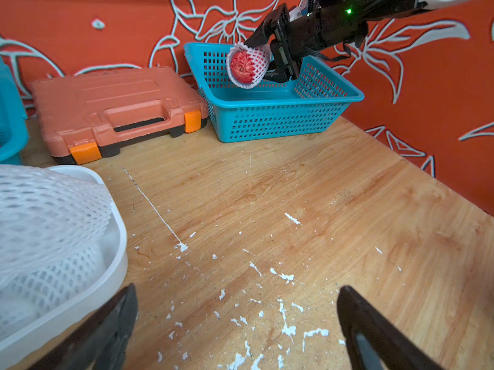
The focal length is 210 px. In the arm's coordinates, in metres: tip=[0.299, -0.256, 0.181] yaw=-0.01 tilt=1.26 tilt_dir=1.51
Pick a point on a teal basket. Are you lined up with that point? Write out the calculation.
Teal basket: pixel (298, 107)
Going straight down, the gripper lands at: (214, 353)
Error right in the image ≈ 0.127 m
Error up in the image ≈ 0.342 m
Image right, in the arm's axes = (cos(yaw), sin(yaw)) = (cos(-0.01), sin(-0.01)) = (1.000, -0.010)
Image up, in the arm's axes = (-sin(yaw), cos(yaw)) = (0.010, 1.000)
Move = error right · image right + error up · image up = 0.127 · (1.000, -0.010) + 0.342 · (0.010, 1.000) = (0.130, 0.341) m
Goal = tip + move = (0.299, -0.256) + (0.130, 0.341) = (0.429, 0.085) m
Length of the move = √(0.130² + 0.341²) = 0.365 m
Lined up (within 0.02 m)? 0.365 ≥ 0.02, so no
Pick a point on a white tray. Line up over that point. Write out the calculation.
White tray: pixel (5, 353)
Going straight down, the gripper lands at: (214, 353)
Error right in the image ≈ -0.157 m
Error up in the image ≈ -0.009 m
Image right, in the arm's axes = (cos(yaw), sin(yaw)) = (cos(-0.01), sin(-0.01)) = (1.000, -0.010)
Image up, in the arm's axes = (-sin(yaw), cos(yaw)) = (0.010, 1.000)
Move = error right · image right + error up · image up = -0.157 · (1.000, -0.010) + (-0.009) · (0.010, 1.000) = (-0.157, -0.007) m
Goal = tip + move = (0.299, -0.256) + (-0.157, -0.007) = (0.142, -0.263) m
Length of the move = √((-0.157)² + (-0.007)²) = 0.157 m
Lined up before moving (within 0.02 m)? 0.157 ≥ 0.02, so no
